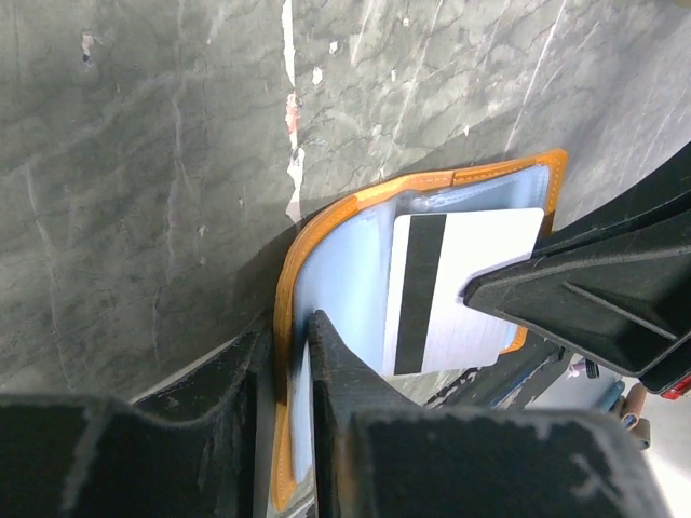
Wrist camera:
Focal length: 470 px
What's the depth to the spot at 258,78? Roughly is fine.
12 cm
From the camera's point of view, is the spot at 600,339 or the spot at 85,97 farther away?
The spot at 600,339
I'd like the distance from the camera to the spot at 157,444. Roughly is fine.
4 cm
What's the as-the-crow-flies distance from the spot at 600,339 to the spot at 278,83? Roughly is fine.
17 cm
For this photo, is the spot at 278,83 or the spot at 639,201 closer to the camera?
The spot at 278,83
